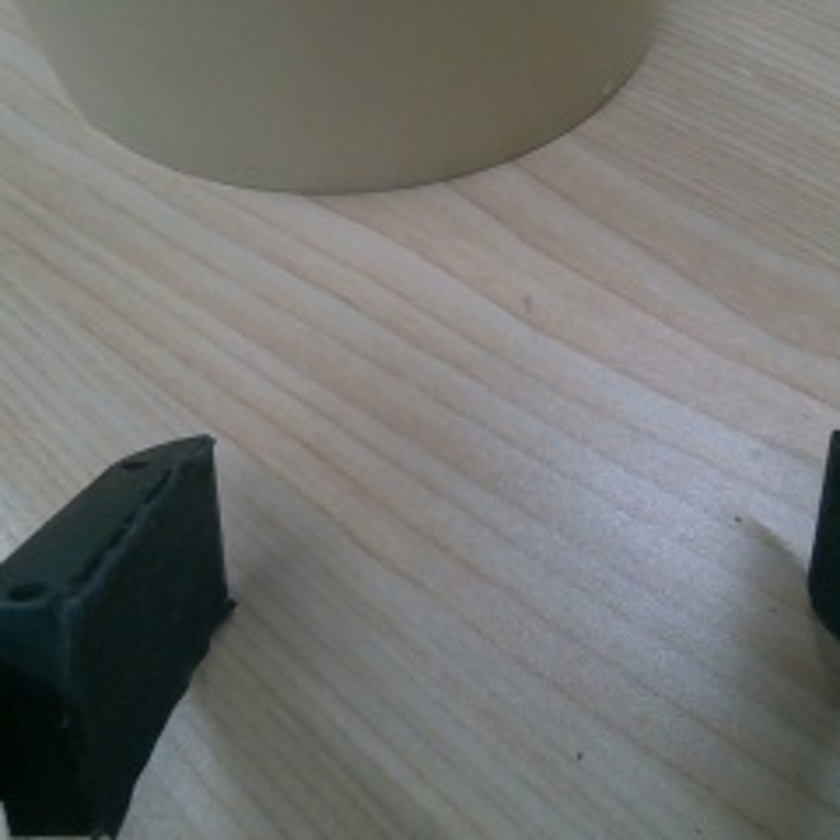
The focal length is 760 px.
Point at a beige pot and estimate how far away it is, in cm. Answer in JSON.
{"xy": [278, 96], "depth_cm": 11.9}
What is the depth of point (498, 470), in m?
0.110
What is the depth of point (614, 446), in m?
0.112
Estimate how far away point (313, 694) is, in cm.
9.6
